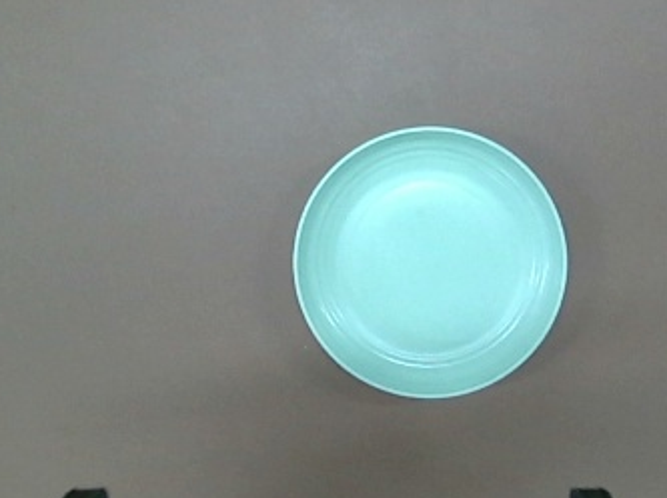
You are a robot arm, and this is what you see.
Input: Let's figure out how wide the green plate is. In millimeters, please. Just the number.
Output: 196
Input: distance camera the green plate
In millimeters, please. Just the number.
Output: 578
